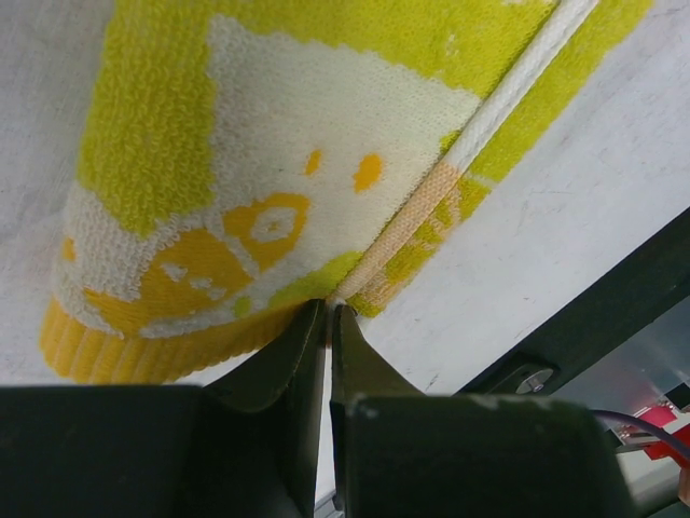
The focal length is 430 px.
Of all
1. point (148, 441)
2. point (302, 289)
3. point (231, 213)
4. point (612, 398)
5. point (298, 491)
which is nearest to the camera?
point (148, 441)

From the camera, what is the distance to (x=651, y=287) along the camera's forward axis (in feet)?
0.896

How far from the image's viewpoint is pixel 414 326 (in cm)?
19.1

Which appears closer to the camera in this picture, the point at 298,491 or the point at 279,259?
the point at 298,491

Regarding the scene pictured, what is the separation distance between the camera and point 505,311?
0.704 feet

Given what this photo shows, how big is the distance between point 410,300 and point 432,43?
102 millimetres

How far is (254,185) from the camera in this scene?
0.332 feet

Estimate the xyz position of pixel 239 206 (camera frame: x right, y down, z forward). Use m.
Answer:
(-0.025, -0.014, 0.103)

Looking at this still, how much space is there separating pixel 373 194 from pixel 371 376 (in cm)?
5.7

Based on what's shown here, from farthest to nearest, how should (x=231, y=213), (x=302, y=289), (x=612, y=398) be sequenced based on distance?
(x=612, y=398) → (x=302, y=289) → (x=231, y=213)

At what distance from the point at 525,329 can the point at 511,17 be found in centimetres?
18.3

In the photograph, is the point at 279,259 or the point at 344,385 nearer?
the point at 344,385

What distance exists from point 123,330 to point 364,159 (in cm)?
7.6

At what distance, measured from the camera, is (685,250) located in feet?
0.821

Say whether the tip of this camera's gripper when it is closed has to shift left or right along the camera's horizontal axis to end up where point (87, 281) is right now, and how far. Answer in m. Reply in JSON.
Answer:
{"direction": "left", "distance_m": 0.055}

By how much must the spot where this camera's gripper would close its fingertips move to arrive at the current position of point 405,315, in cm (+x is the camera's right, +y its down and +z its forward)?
(3.2, 0.5, 3.3)

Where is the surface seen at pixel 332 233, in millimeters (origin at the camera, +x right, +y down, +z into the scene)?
(-3, -9, 125)

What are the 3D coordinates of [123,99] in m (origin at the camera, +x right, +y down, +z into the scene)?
(-0.041, -0.031, 0.079)

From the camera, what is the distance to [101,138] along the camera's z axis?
0.083m

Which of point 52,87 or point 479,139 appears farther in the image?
point 479,139

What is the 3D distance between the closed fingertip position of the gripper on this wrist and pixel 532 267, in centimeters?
10.3

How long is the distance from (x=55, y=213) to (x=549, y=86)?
131 millimetres

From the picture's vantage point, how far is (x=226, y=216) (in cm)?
10.2

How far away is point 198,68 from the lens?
0.258 ft

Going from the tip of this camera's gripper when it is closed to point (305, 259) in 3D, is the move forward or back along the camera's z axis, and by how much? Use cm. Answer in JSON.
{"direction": "back", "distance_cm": 2.3}

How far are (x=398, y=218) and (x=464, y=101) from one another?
0.126ft

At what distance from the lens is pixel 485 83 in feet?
0.364
